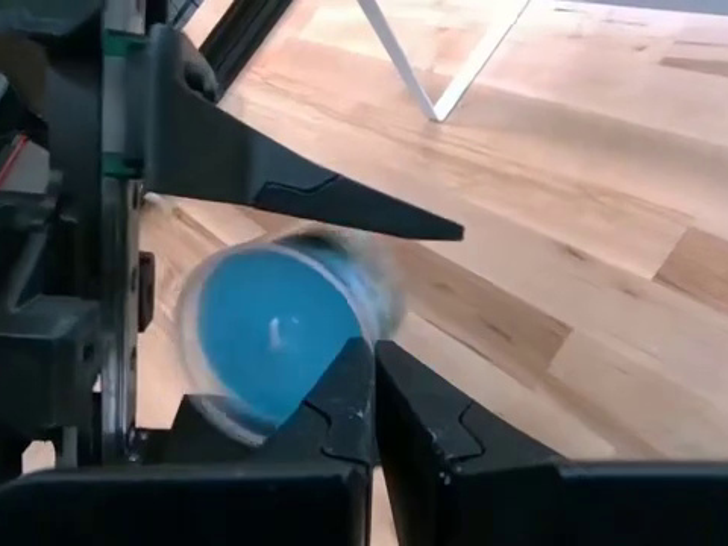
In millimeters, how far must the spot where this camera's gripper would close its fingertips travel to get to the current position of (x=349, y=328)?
9

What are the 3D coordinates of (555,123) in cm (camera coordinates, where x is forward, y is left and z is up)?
(35.0, -13.3, 10.4)

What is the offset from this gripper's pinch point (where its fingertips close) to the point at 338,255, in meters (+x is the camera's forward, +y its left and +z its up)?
(0.016, 0.009, 0.024)

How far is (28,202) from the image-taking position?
0.325ft

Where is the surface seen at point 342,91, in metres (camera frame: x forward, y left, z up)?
(0.466, 0.022, 0.172)

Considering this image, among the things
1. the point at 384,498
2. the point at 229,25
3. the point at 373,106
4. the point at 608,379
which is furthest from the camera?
the point at 229,25

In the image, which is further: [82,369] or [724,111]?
[724,111]

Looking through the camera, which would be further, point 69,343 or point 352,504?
point 69,343

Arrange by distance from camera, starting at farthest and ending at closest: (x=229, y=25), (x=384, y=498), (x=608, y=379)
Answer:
(x=229, y=25), (x=384, y=498), (x=608, y=379)

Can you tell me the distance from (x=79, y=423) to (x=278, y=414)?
4.3 centimetres

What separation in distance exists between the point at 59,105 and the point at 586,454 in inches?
11.02

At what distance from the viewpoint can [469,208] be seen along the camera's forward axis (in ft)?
1.166

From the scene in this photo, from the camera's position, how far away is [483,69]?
0.398m

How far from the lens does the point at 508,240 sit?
0.333m

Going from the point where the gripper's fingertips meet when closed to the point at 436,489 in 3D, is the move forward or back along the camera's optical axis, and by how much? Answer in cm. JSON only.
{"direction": "back", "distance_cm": 4.6}

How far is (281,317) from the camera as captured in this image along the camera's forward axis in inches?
4.55

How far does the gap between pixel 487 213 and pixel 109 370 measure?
0.928ft

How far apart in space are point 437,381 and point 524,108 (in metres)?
0.333

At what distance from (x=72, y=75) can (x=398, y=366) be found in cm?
9.1

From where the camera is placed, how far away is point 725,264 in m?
0.272

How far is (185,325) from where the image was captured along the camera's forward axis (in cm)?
11.8

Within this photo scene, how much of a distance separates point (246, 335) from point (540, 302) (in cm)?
23.4

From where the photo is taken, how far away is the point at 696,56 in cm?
32.4

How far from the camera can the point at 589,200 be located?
31.9 cm

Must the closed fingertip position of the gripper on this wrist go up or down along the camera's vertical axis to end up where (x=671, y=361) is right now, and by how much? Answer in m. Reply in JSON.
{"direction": "down", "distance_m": 0.027}

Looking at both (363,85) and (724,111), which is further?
(363,85)

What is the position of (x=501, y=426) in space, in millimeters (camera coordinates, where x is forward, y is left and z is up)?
(68, -19, -21)
